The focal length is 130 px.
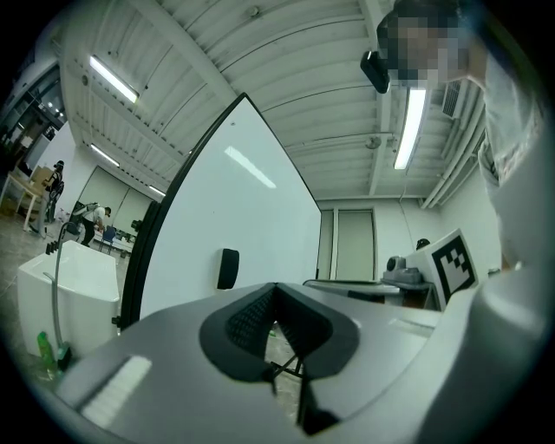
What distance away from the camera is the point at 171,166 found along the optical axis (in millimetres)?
2756

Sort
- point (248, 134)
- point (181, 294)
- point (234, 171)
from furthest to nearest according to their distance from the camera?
1. point (248, 134)
2. point (234, 171)
3. point (181, 294)

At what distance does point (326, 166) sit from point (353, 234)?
140.6 centimetres

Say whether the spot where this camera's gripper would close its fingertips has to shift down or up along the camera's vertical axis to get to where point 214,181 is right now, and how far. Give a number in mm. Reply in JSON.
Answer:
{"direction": "up", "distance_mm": 159}

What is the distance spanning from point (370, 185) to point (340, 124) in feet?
4.012

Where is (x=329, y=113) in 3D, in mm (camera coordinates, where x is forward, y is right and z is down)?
(1271, 641, -1320)

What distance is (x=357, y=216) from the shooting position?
2477 mm

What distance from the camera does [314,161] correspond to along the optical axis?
2034 millimetres

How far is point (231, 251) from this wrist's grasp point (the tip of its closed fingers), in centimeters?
26.0

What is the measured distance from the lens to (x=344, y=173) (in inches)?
83.09

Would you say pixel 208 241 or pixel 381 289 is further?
pixel 208 241

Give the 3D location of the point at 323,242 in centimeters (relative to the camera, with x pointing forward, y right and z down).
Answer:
(248.4, 91.4, 42.5)

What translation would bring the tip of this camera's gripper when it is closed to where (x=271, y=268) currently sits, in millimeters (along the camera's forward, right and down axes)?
(418, -32, 145)

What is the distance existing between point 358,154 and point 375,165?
1.031ft

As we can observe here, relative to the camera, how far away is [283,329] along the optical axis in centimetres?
8.7

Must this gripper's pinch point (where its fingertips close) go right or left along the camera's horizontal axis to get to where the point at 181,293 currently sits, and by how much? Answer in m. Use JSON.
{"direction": "left", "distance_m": 0.220}

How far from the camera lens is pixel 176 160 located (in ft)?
7.463

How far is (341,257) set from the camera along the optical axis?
7.548 ft

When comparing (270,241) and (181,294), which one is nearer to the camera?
(181,294)

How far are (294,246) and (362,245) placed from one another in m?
2.188

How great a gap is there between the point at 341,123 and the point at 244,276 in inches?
76.90

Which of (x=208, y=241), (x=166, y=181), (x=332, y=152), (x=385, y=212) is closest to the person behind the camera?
(x=208, y=241)

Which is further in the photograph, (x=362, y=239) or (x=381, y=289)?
(x=362, y=239)

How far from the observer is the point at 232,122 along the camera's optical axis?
1.220 feet

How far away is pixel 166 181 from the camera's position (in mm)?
3644

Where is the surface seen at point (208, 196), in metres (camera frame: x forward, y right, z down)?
(0.310, -0.177, -0.063)

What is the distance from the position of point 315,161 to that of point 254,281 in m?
2.121
